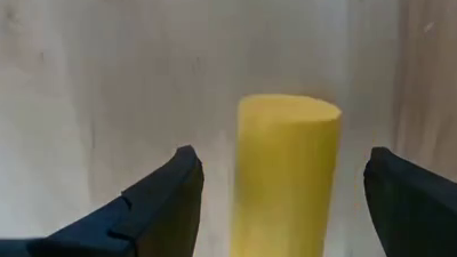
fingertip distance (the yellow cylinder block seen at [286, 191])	1.1cm
